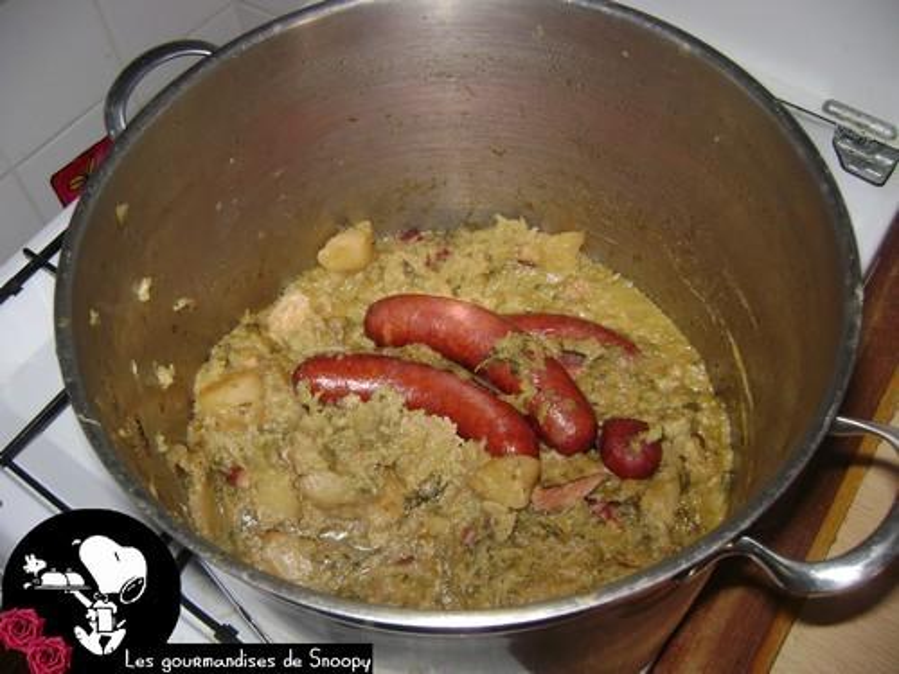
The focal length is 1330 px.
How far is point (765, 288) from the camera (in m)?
0.649
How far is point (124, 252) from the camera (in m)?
0.617
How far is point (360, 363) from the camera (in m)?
0.644
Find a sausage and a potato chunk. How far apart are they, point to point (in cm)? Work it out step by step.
Sausage: pixel (423, 396), depth ~ 63.3 cm
Potato chunk: pixel (331, 489), depth ~ 63.7 cm
Difference across the image ~ 6.3 cm
Depth difference = 63.7 - 63.3 = 0.4 cm
Distance = sqrt(difference across the image**2 + depth difference**2) = sqrt(6.3**2 + 0.4**2) = 6.3 cm
